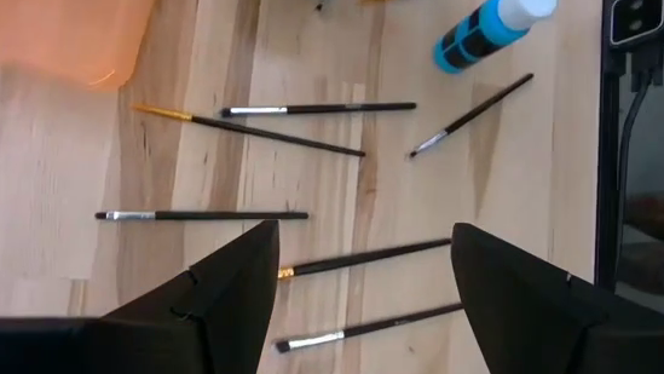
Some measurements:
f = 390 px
- Can you tell how far point x=417, y=206 is from the camera?
- Point x=417, y=206 is at a depth of 12.4 inches.
- Can you tell how far point x=481, y=285 is from the camera?
- Point x=481, y=285 is at a depth of 3.5 inches.
- Can you tell how far point x=71, y=35 is from the camera?
- Point x=71, y=35 is at a depth of 10.3 inches.
- Can you tell how far point x=398, y=341 is from the camera?
- Point x=398, y=341 is at a depth of 12.0 inches.
- Can you tell how far point x=110, y=180 is from the camera?
- Point x=110, y=180 is at a depth of 10.4 inches.
